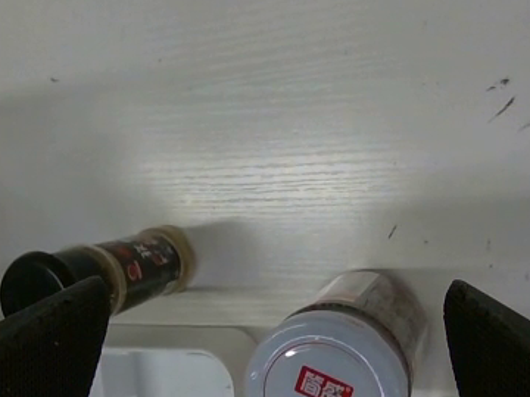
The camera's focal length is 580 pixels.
The approach depth from the fingertips to the stray pale-lidded jar at (x=329, y=383) is about 0.008 m.
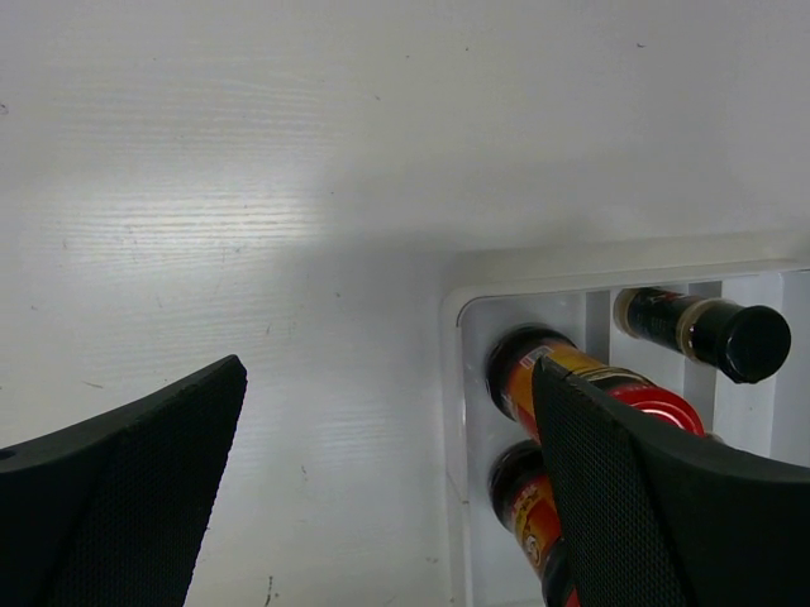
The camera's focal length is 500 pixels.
The approach depth from the fingertips to the slim dark bottle at (x=722, y=334) is about 0.071 m.
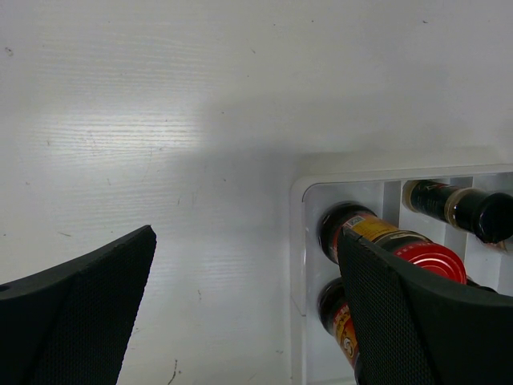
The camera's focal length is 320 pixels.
The approach depth from the fingertips to the slim dark bottle at (x=478, y=212) is about 0.066 m.
